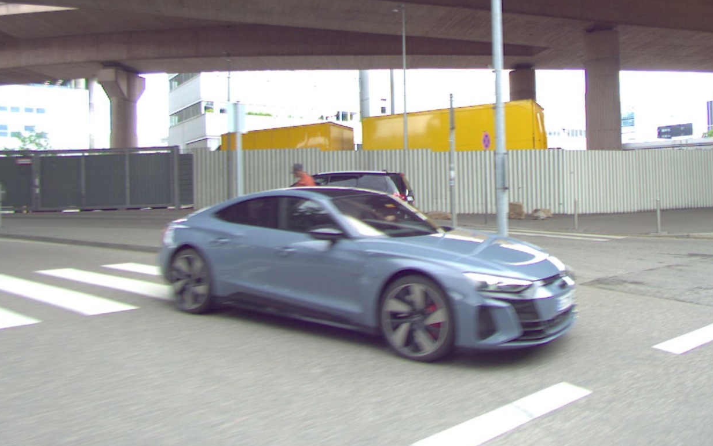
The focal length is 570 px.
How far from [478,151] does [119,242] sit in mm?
14256

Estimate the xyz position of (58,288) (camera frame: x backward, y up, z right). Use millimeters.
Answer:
(-7962, -812, -3946)

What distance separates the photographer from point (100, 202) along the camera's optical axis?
24473 millimetres

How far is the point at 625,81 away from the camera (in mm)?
31463

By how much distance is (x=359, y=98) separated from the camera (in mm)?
72175

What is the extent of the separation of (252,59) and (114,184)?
18.9 meters

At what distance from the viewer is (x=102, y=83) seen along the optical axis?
41.3 metres

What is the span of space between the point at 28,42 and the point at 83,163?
2410 cm

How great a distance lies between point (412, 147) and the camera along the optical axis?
22855 mm

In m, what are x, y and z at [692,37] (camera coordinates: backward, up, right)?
(-34.53, 11.24, 21.27)

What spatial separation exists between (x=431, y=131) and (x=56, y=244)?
52.6 ft

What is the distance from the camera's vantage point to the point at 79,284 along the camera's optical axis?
8235mm

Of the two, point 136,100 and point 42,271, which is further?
point 136,100

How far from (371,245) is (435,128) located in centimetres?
2078

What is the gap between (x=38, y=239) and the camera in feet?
46.9

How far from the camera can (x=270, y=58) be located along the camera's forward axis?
40148 mm

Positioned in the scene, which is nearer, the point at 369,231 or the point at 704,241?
the point at 369,231

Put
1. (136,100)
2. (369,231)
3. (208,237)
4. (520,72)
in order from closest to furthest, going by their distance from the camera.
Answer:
(369,231) < (208,237) < (520,72) < (136,100)

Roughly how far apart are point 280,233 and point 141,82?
4217cm

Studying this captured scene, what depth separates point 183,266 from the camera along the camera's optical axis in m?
6.60

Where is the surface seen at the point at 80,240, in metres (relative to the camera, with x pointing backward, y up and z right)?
(-13.45, -0.36, -6.23)

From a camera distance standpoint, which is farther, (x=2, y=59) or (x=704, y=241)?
(x=2, y=59)

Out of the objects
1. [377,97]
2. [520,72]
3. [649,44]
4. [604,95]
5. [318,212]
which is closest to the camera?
[318,212]
